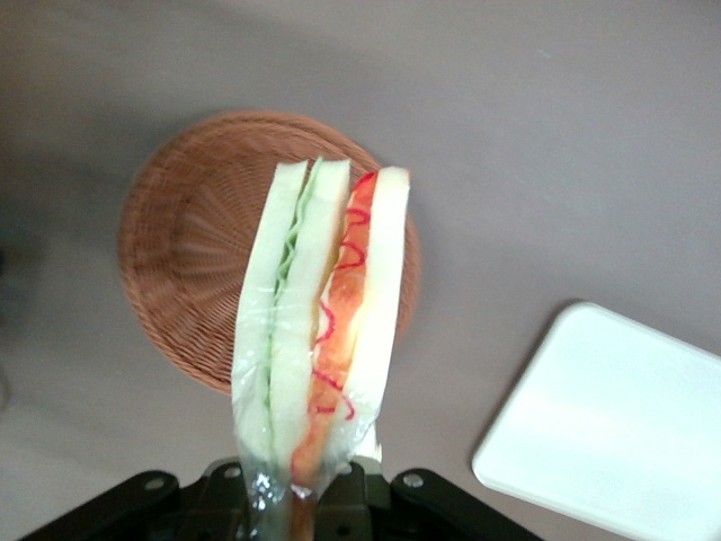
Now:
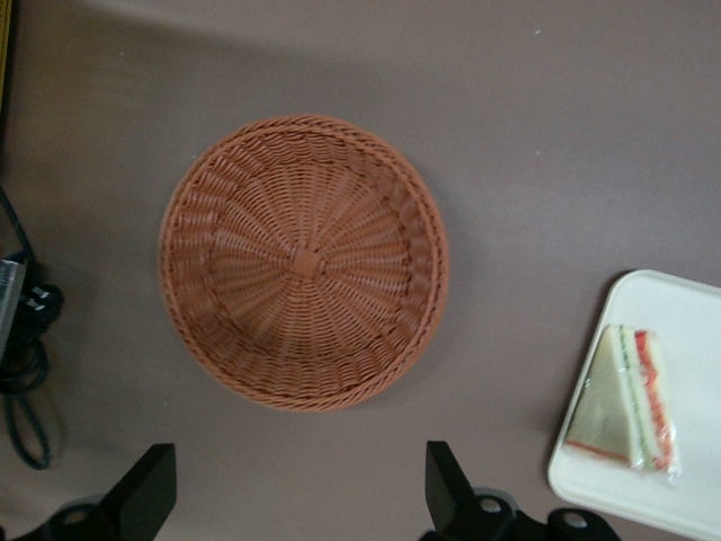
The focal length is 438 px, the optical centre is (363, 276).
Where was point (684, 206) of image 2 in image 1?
[639, 251]
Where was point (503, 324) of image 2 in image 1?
[456, 334]
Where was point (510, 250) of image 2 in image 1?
[476, 269]
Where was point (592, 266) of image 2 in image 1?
[546, 293]
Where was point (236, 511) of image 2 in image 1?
[185, 470]
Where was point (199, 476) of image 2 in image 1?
[151, 438]
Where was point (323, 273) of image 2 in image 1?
hidden
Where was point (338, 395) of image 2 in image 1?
hidden
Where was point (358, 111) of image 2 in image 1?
[347, 105]
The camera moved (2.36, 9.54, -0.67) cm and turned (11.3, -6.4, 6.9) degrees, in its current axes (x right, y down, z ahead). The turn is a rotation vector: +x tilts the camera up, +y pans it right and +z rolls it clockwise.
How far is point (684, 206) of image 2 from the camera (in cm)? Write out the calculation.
In image 1: (639, 251)
Lens distortion: small
With the camera's turn undone = (639, 251) rotated by (-11.3, 6.4, -6.9) degrees = (713, 300)
Parallax in y = 300 - 206 = 94 px
Pixels from centre = 300 - 276 = 24 px
Depth = (focal length * move down - pixels from centre * move ahead) / parallax = (438 * 9.54 - 24 * (-0.67)) / 94 = (4178.52 - (-16.08)) / 94 = 4194.6 / 94 = 44.6 cm
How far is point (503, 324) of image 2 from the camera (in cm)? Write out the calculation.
In image 1: (456, 334)
Lens distortion: small
With the camera's turn undone = (456, 334) rotated by (-11.3, 6.4, -6.9) degrees = (527, 413)
Parallax in y = 413 - 324 = 89 px
Pixels from centre = 413 - 276 = 137 px
Depth = (focal length * move down - pixels from centre * move ahead) / parallax = (438 * 9.54 - 137 * (-0.67)) / 89 = (4178.52 - (-91.79)) / 89 = 4270.31 / 89 = 48.0 cm
